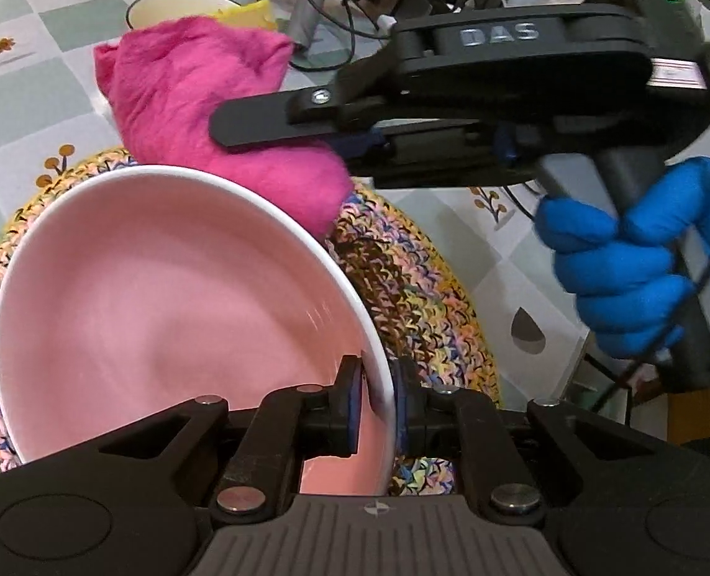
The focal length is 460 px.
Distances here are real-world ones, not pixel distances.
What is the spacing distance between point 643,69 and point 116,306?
0.670ft

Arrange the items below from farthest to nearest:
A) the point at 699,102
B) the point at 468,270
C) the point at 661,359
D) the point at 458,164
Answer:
1. the point at 468,270
2. the point at 458,164
3. the point at 661,359
4. the point at 699,102

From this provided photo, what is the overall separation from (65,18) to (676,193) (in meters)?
0.53

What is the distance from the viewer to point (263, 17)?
31.5 centimetres

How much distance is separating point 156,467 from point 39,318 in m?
0.12

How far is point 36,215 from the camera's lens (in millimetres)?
242

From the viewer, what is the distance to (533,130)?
154 mm

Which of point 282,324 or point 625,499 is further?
point 282,324

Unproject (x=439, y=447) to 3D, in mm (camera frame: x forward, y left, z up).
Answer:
(96, -18, -35)

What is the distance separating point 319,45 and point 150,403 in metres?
0.45

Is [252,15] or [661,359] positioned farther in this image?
[252,15]

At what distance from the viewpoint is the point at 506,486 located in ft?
0.21

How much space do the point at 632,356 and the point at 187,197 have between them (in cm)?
17.7

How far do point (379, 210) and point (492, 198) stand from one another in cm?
14.7

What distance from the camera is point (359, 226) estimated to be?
1.135ft

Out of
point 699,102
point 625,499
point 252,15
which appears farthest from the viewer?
point 252,15

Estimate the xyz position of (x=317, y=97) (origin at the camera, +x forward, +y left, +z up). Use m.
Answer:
(0.142, 0.013, 0.062)

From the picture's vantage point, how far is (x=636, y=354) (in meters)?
0.16

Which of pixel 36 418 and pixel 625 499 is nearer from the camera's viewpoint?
pixel 625 499

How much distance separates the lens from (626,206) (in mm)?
155

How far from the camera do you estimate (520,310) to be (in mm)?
373

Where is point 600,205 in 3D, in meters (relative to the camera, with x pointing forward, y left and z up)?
(0.159, -0.094, 0.031)

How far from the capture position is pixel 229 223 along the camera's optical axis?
0.15m
